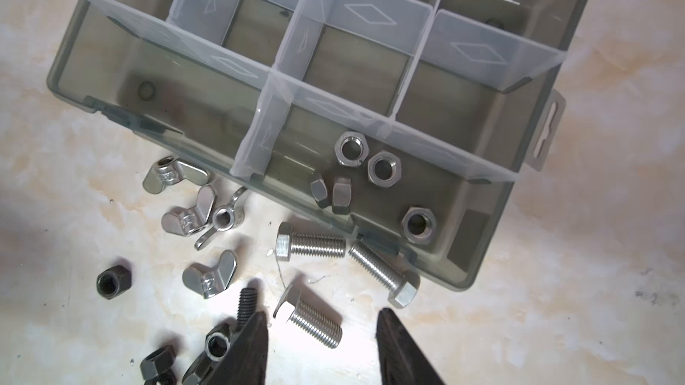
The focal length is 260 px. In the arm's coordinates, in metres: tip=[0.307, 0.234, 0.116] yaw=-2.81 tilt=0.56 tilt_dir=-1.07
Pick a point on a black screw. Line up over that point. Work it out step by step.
Black screw: pixel (247, 304)
Going straight down, the gripper lands at: (340, 265)
Gap right in the image ≈ -0.070 m
Gap up in the image ≈ -0.027 m
Image right, in the arm's axes = (cos(yaw), sin(yaw)) = (cos(-2.81), sin(-2.81)) = (-0.946, -0.326)
Image up, in the arm's axes = (-sin(yaw), cos(yaw)) = (0.326, -0.946)
Move = gap right × image right + gap up × image up = -0.070 × (-0.946, -0.326) + (-0.027) × (0.326, -0.946) = (0.057, 0.048) m
Target = tip + move = (0.307, 0.234) + (0.057, 0.048) = (0.364, 0.282) m
Distance to move = √(0.057² + 0.048²) = 0.075 m
Already lined up (within 0.02 m)? 0.075 ≥ 0.02, so no
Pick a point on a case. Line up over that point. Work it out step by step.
Case: pixel (482, 244)
Going straight down, the gripper lands at: (340, 265)
Gap right in the image ≈ 0.085 m
Gap up in the image ≈ 0.022 m
Image right, in the arm's axes = (cos(yaw), sin(yaw)) = (cos(-2.81), sin(-2.81)) = (-0.946, -0.326)
Image up, in the arm's axes = (-sin(yaw), cos(yaw)) = (0.326, -0.946)
Move = gap right × image right + gap up × image up = 0.085 × (-0.946, -0.326) + 0.022 × (0.326, -0.946) = (-0.073, -0.049) m
Target = tip + move = (0.307, 0.234) + (-0.073, -0.049) = (0.234, 0.185) m
Distance to move = √((-0.073)² + (-0.049)²) = 0.088 m
Already lined up (within 0.02 m)? 0.088 ≥ 0.02, so no
